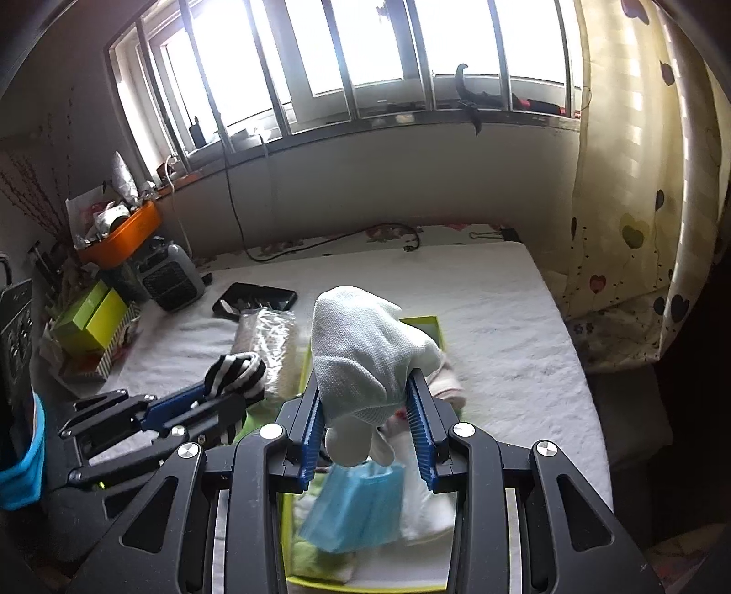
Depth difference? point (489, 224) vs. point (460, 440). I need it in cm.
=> 42.2 centimeters
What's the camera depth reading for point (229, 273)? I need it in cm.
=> 54.7 centimeters
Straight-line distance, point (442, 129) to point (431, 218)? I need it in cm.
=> 17.9 centimeters
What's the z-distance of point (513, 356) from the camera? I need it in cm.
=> 28.8 centimeters
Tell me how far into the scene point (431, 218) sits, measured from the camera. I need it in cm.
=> 52.4 centimeters
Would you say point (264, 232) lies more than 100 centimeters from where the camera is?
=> No
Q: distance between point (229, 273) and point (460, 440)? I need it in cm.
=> 57.9 centimeters
